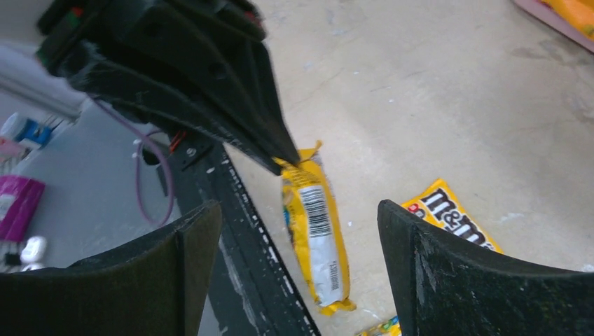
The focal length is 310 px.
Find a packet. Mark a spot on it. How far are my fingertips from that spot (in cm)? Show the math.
Where the fingertips would meet: at (299, 204), depth ≈ 15.0 cm
Packet: at (308, 195), depth ≈ 18.2 cm
Forward = object depth - fingertip depth = 18.2 - 15.0 = 3.2 cm
Right of the fingertips ≈ 0.5 cm
Down from the fingertips ≈ -0.2 cm
Distance = sqrt(forward^2 + right^2 + down^2) = sqrt(3.2^2 + 0.5^2 + (-0.2)^2) = 3.2 cm
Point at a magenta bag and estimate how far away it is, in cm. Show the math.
Position in the image: (21, 189)
Edge pixels: (22, 177), (22, 239)
Span in the image = 239 - 177 = 62 px
Physical span ≈ 13.1 cm
Depth = focal length * physical span / span in the image = 310 * 13.1 / 62 = 65.5 cm
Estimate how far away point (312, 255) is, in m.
0.177
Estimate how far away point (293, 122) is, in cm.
44.5
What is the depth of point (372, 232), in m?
0.348
